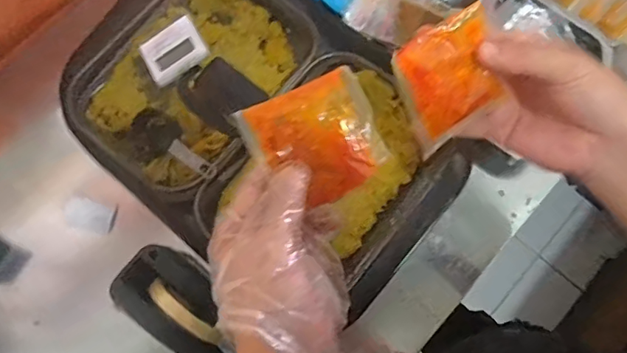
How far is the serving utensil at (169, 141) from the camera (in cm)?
62.3
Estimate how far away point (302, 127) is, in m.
0.335
